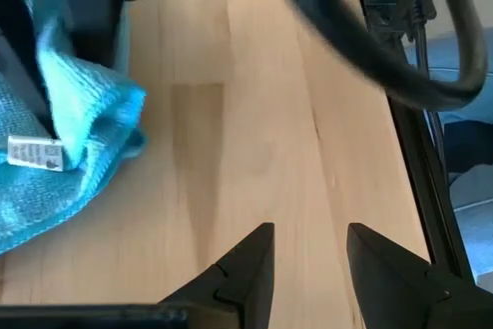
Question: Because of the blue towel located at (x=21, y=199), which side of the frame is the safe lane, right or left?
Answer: right

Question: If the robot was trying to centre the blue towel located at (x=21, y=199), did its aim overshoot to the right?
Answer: yes

